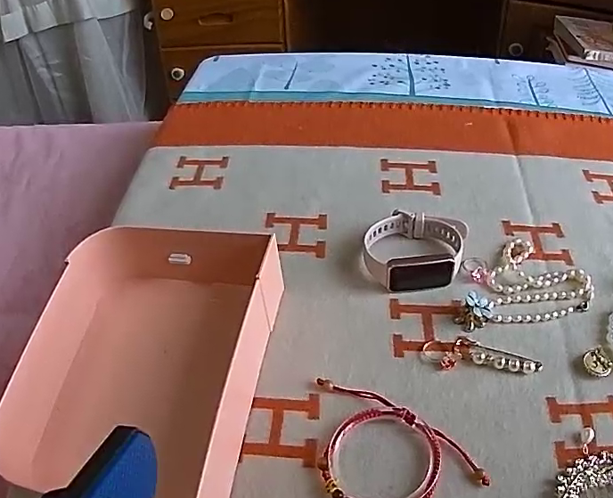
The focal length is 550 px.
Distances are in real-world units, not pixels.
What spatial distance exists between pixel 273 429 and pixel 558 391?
16.2 centimetres

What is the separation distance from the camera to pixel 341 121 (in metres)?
0.492

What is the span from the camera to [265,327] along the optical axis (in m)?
0.317

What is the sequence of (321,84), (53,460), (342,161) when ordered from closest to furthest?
(53,460)
(342,161)
(321,84)

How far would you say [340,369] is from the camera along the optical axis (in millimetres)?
309

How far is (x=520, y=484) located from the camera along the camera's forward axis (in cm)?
24.7

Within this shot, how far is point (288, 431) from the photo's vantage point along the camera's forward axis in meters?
0.284

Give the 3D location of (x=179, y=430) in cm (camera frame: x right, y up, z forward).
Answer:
(-7.2, -9.9, 28.7)

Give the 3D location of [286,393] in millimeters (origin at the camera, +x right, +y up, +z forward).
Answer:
(-12, -81, 302)

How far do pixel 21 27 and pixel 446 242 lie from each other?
4.177 feet

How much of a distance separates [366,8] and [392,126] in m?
0.939

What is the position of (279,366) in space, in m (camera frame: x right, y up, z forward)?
(-0.017, -0.068, 0.315)

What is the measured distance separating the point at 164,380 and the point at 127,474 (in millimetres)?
219

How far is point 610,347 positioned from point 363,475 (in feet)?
0.564

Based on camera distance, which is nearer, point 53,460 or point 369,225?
point 53,460

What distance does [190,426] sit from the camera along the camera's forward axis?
0.946 ft

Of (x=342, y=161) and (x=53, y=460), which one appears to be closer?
(x=53, y=460)

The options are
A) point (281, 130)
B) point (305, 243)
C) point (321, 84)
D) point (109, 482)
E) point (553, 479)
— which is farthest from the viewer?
point (321, 84)

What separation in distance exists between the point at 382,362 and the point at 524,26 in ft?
3.464

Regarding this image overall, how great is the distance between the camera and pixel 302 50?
1318 mm

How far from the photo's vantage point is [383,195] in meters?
0.415

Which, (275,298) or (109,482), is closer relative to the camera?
(109,482)

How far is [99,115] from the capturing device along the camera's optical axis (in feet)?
4.393
